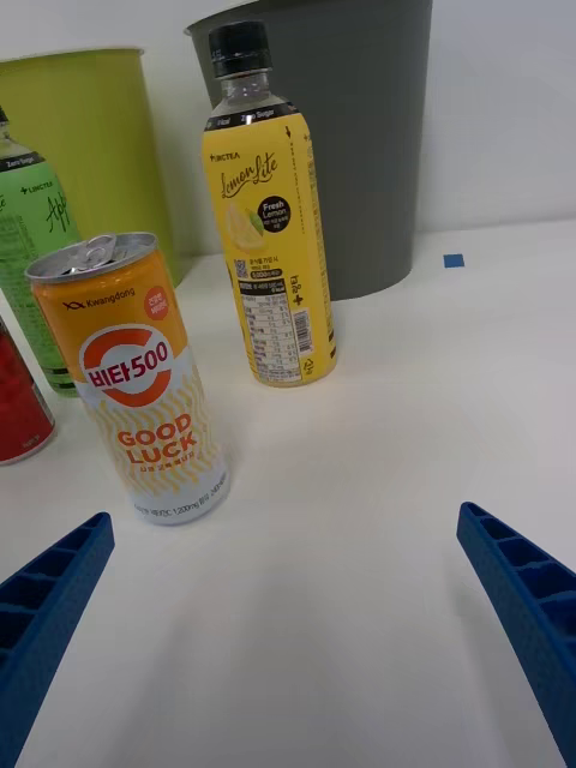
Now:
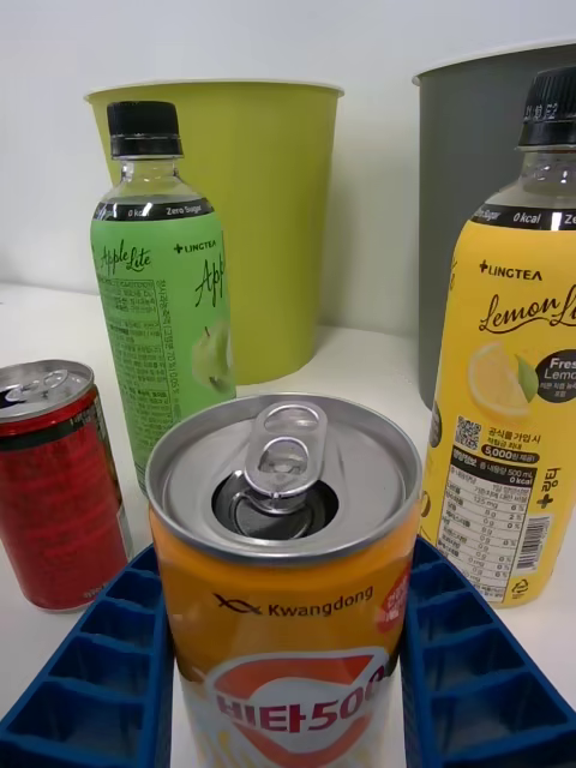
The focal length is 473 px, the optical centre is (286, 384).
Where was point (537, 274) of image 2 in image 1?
[236, 154]
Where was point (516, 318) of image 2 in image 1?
[236, 184]
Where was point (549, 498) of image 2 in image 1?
[299, 297]
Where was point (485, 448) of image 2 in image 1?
[252, 274]
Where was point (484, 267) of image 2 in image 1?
[212, 157]
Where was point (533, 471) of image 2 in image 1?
[282, 280]
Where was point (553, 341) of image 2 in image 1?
[259, 193]
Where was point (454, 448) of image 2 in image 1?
[238, 282]
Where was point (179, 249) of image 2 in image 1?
[24, 190]
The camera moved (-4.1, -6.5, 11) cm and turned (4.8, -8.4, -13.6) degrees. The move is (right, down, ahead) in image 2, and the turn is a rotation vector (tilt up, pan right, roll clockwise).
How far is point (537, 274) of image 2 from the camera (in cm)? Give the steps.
Same point in image 1: (236, 154)
Lens distortion: small
Without the rotation = (236, 154) rotated by (-4.8, 8.4, 13.6) degrees = (355, 203)
Parallax in x = 355 − 537 = -182 px
Pixels from centre = 355 − 286 = 69 px
Depth = (focal length × move right − pixels from centre × move ahead) ÷ parallax = (473 × (-4.1) − 69 × 11) ÷ (-182) = (-1939.3 − 759) ÷ (-182) = -2698.3 ÷ (-182) = 14.8 cm
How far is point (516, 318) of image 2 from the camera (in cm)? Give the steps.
Same point in image 1: (236, 184)
Lens distortion: small
Without the rotation = (236, 184) rotated by (-4.8, 8.4, 13.6) degrees = (348, 231)
Parallax in x = 348 − 516 = -168 px
Pixels from centre = 348 − 286 = 62 px
Depth = (focal length × move right − pixels from centre × move ahead) ÷ parallax = (473 × (-4.1) − 62 × 11) ÷ (-168) = (-1939.3 − 682) ÷ (-168) = -2621.3 ÷ (-168) = 15.6 cm
